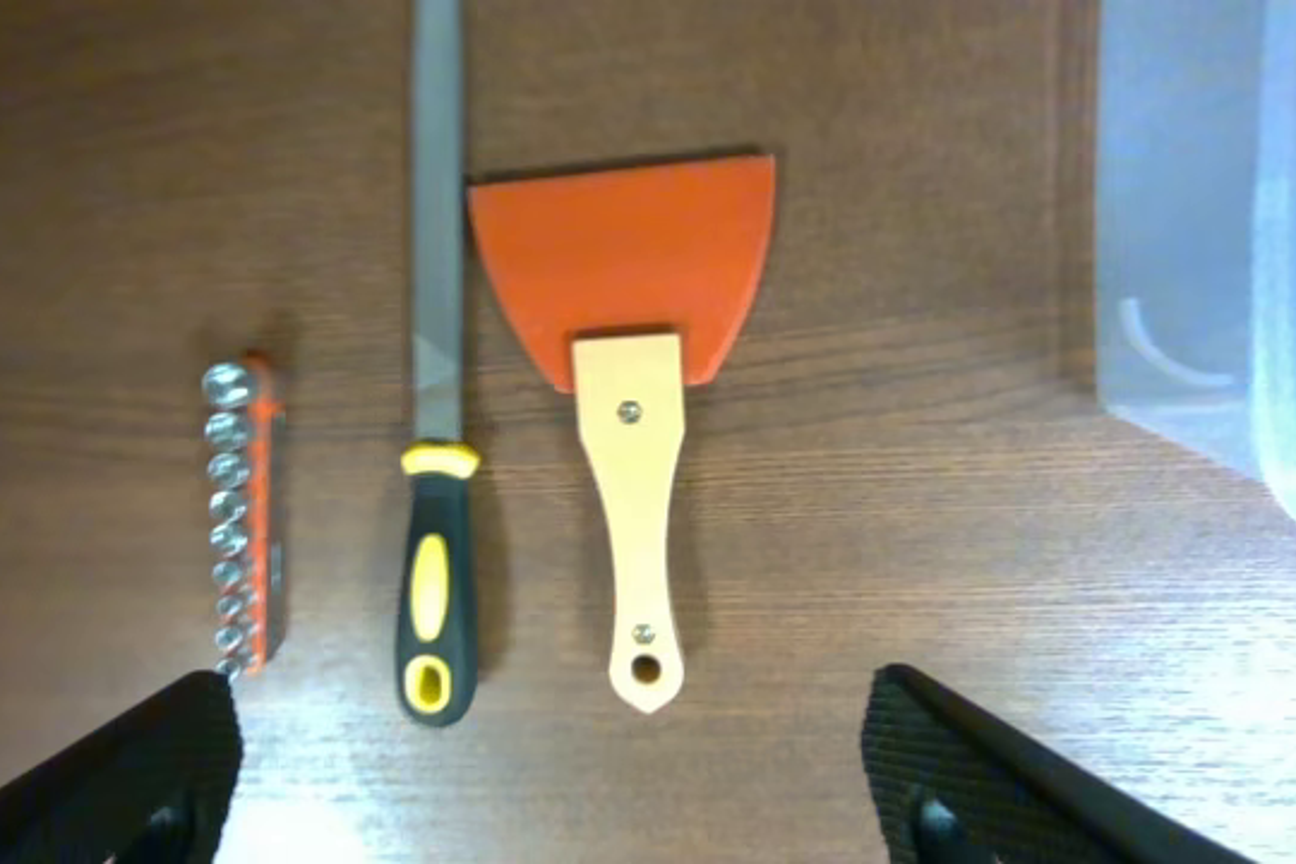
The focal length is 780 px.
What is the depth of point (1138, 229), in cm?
23.1
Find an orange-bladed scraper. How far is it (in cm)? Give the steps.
Position in the image: (620, 250)
Opposite edges: (620, 171), (677, 689)
Size in the image = √((677 - 620)² + (689 - 171)²) = 521 px
Actual size ≈ 17.3 cm
Distance = focal length · actual size / size in the image = 780 · 17.3 / 521 = 25.9 cm
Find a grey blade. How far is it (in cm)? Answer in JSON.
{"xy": [440, 44], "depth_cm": 25.4}
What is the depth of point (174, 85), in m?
0.275
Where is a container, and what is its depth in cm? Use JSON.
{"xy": [1208, 277], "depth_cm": 22.9}
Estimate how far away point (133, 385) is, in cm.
29.8
